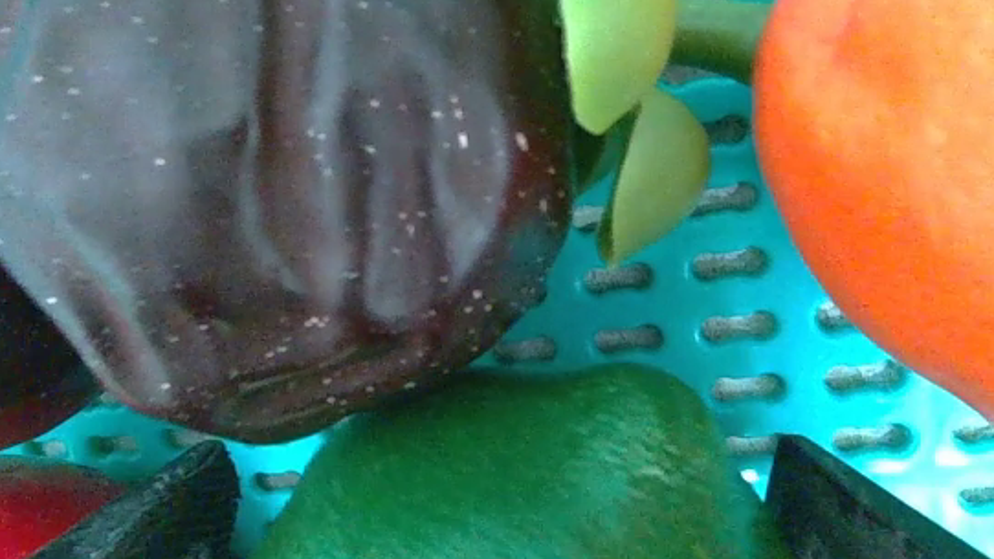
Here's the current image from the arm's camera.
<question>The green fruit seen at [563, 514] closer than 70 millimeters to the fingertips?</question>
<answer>Yes.</answer>
